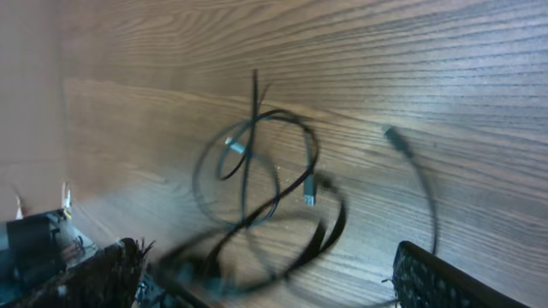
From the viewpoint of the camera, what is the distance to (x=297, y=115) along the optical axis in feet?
1.115

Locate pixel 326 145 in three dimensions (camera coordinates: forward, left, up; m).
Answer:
(0.323, -0.064, 0.008)

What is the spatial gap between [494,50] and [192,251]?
49.7cm

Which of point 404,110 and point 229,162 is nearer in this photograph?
point 404,110

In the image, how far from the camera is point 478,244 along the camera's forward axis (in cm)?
24.9

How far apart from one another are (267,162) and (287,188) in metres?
0.045

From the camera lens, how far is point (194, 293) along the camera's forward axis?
1.664 feet

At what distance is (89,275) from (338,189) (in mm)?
283

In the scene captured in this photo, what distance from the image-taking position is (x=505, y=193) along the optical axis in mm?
234

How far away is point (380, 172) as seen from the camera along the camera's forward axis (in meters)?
0.292

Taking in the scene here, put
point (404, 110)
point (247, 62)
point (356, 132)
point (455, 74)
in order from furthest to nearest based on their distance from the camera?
point (247, 62) → point (356, 132) → point (404, 110) → point (455, 74)

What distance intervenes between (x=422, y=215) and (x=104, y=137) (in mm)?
654

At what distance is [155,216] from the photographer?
0.552 metres

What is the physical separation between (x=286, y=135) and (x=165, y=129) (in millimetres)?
254

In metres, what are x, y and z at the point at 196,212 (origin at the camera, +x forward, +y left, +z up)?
(0.475, 0.128, -0.103)

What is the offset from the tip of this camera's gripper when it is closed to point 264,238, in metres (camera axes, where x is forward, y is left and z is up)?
(0.301, 0.010, -0.087)

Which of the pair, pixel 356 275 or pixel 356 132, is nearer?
pixel 356 132

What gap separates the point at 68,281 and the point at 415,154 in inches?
11.06

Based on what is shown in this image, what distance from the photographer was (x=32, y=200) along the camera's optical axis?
738mm

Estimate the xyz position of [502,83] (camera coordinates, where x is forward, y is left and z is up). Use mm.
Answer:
(227, -190, 57)

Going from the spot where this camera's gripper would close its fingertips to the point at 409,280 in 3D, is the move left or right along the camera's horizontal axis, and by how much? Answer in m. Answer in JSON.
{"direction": "right", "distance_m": 0.043}

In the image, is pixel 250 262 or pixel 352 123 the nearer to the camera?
pixel 352 123

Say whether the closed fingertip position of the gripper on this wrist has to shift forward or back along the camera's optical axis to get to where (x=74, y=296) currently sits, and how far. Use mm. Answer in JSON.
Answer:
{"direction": "back", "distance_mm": 34}

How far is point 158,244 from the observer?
55.6 centimetres

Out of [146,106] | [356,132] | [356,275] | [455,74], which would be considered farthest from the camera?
[146,106]

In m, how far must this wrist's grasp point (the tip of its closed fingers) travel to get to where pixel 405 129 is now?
0.229

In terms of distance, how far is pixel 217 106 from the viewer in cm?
41.6
